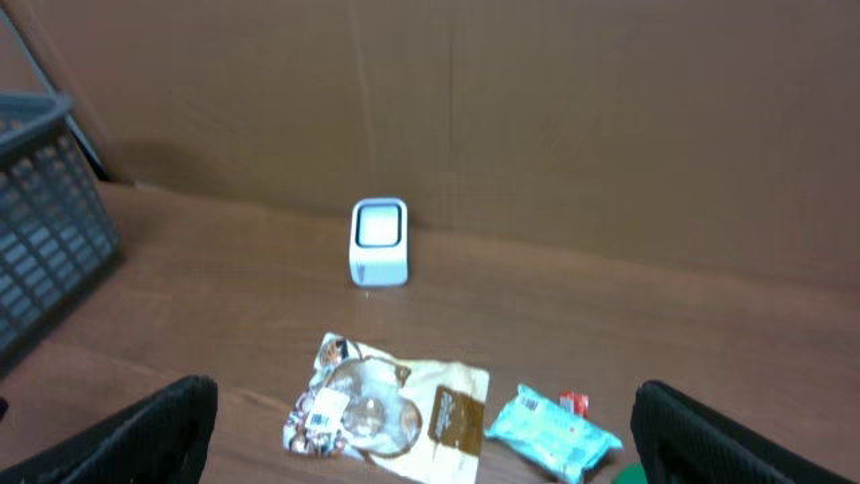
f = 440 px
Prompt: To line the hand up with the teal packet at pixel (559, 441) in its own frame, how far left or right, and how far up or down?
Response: 14.3 cm right, then 32.4 cm down.

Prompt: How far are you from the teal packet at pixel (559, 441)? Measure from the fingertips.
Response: Approximately 44.4 cm.

